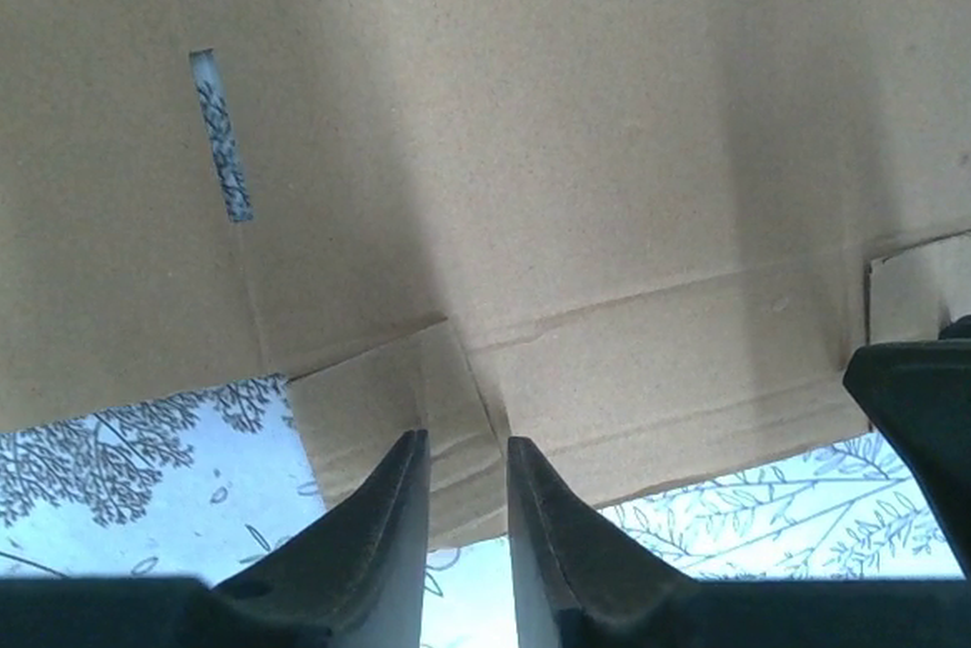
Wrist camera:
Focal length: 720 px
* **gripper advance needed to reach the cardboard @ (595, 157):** 44 millimeters
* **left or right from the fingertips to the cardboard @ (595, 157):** Right
